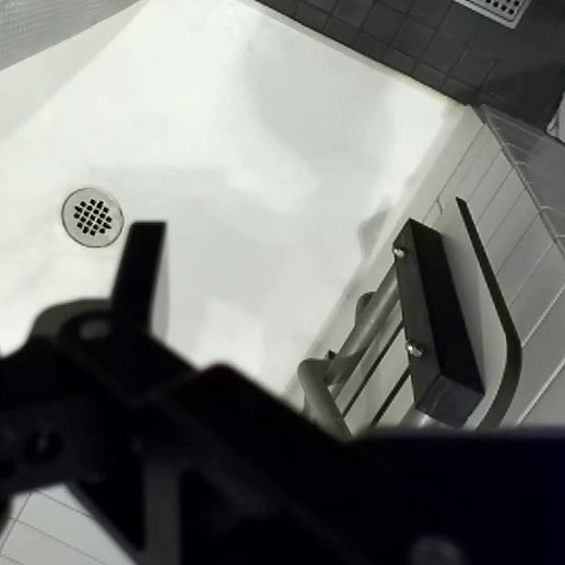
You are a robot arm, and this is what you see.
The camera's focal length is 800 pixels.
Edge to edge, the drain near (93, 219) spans 0.12 meters.
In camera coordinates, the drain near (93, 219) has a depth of 1.49 meters.
